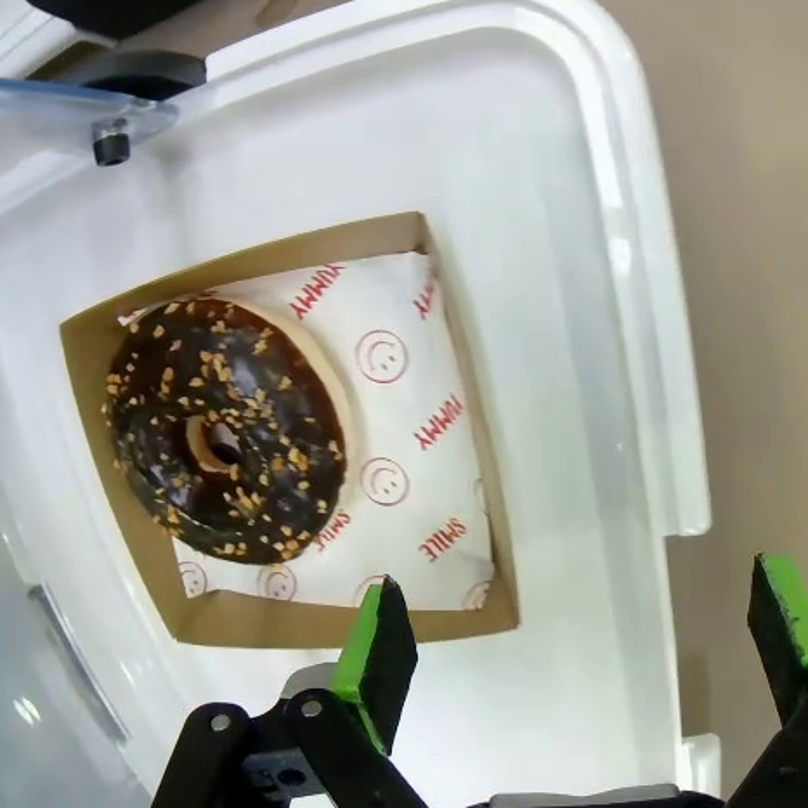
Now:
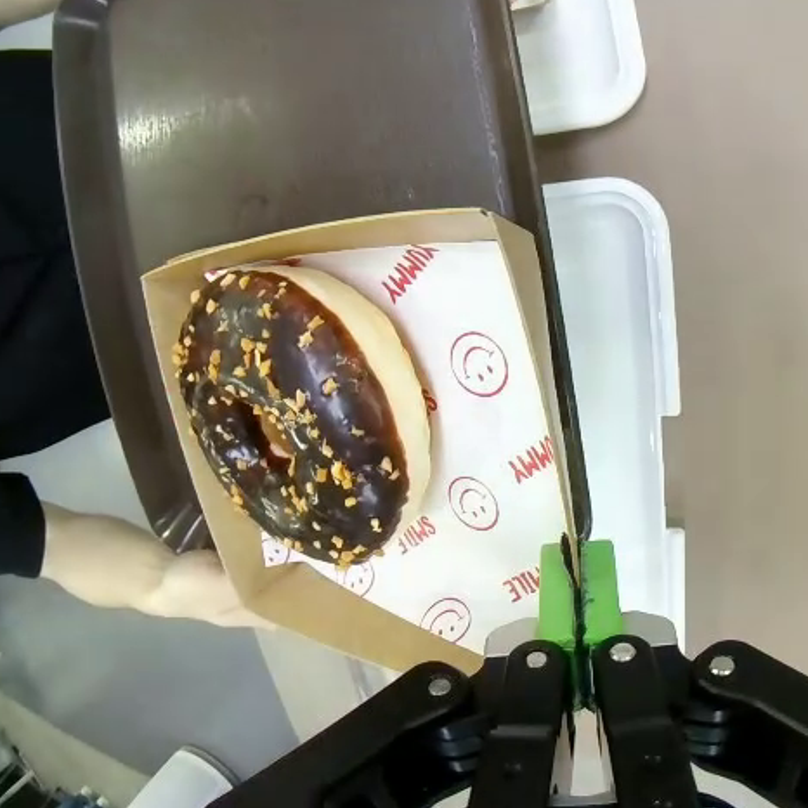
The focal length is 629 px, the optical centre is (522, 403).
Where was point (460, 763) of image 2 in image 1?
on the gripper
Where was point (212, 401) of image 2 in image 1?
moved
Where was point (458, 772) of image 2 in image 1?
on the gripper
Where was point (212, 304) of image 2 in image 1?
moved
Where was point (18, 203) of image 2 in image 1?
out of view
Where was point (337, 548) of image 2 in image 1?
moved
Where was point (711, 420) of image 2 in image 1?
[762, 520]
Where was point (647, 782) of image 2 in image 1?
on the gripper
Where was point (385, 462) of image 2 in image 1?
moved
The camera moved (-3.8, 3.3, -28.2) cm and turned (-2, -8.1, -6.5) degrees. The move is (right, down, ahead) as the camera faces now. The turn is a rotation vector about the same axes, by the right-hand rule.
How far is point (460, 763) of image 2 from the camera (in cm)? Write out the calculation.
Match in image 1: it moves with the camera, so can't triangulate
Depth ≈ 9.3 cm
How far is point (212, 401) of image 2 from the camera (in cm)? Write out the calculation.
Match in image 1: it moved, so can't triangulate
Depth ≈ 16.7 cm
